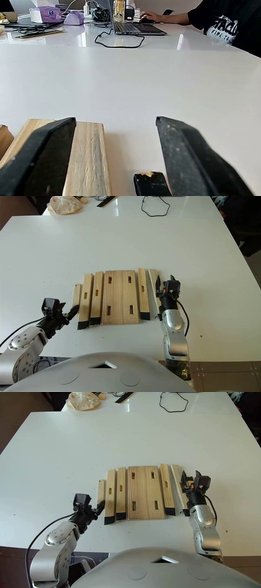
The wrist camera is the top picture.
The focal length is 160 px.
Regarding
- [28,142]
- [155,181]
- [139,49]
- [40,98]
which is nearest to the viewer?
[28,142]

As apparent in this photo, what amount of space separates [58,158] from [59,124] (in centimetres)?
1.6

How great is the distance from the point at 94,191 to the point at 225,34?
98.5 cm

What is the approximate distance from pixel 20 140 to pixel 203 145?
0.457 ft

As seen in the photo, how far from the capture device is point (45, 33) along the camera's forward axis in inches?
25.21

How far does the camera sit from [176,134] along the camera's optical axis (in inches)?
2.93

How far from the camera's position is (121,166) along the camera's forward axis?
0.479 ft

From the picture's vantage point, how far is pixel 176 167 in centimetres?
7.0

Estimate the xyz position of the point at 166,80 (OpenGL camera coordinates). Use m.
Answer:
(0.068, 0.033, -0.321)

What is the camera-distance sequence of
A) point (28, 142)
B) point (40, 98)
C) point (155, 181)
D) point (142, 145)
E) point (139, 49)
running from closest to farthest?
point (28, 142) → point (155, 181) → point (142, 145) → point (40, 98) → point (139, 49)

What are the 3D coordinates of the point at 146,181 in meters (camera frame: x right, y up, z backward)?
(0.012, -0.063, -0.120)

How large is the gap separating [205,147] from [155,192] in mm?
70

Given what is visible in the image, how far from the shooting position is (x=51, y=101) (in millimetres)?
226

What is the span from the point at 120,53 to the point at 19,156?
0.424 meters

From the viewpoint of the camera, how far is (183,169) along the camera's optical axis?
6.4 cm

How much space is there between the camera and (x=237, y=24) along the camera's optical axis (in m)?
0.836

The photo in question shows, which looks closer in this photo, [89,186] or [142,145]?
[89,186]

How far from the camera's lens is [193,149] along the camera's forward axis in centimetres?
6.2

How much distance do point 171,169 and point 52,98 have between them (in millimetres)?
209

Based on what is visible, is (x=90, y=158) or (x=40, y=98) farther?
(x=40, y=98)

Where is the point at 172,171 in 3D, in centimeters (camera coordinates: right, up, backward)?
(1.9, -3.4, -7.5)

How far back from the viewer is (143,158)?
0.156 m

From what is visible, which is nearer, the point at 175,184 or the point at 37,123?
the point at 175,184
